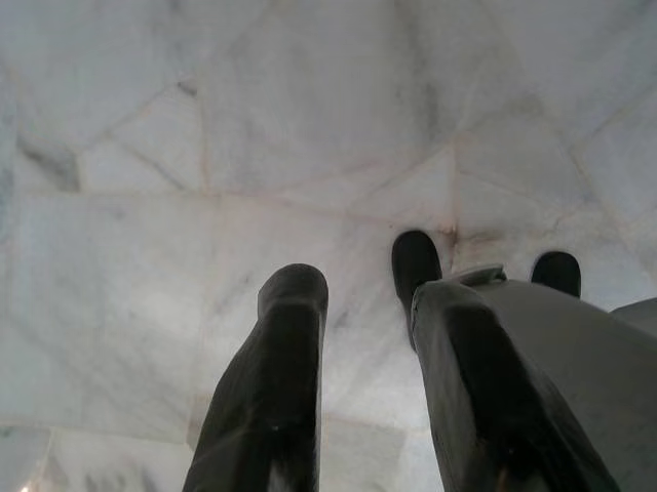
(1) How far apart, point to point, are the spot at (438, 199) and the spot at (53, 470), in metres? Reply in plain English.
Solution: Approximately 0.790 m.
(2) Tell me the distance from the camera to the spot at (438, 199). [metres] Reply in plain English.
Solution: The spot at (438, 199) sits about 0.638 m away.
(3) How much distance separates the camera from the spot at (459, 89), in metres? Reply in plain English.
Solution: Maybe 0.630 m.
(4) distance camera the spot at (180, 406)
[metres] Reply in plain English.
Solution: It's roughly 0.685 m from the lens.
(5) Distance of the spot at (170, 177) relative to the spot at (343, 449), in metres? Reply in plain English.
Solution: The distance is about 0.517 m.
(6) depth of the spot at (343, 449)
[metres] Reply in plain English.
Solution: Roughly 0.661 m.
